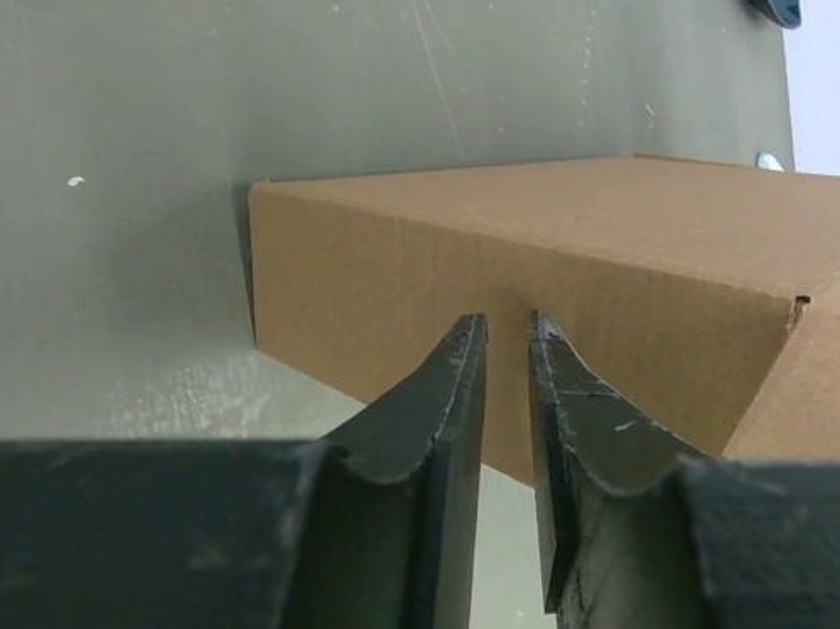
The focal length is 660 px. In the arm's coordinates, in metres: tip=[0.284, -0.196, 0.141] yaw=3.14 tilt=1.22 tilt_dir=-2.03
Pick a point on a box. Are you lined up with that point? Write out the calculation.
Box: pixel (780, 314)
Spot straight below the gripper: (233, 329)
Gap right in the image ≈ 0.005 m
Gap up in the image ≈ 0.002 m
Image right, in the arm's axes = (cos(yaw), sin(yaw)) = (cos(3.14), sin(3.14)) = (-1.000, 0.002)
Image up, in the arm's axes = (-sin(yaw), cos(yaw)) = (-0.002, -1.000)
Move = gap right × image right + gap up × image up = 0.005 × (-1.000, 0.002) + 0.002 × (-0.002, -1.000) = (-0.005, -0.002) m
New position = tip + move = (0.284, -0.196) + (-0.005, -0.002) = (0.279, -0.198) m
Length of the move = √((-0.005)² + (-0.002)²) = 0.005 m
Lined up (within 0.02 m)? 0.005 < 0.02, so yes
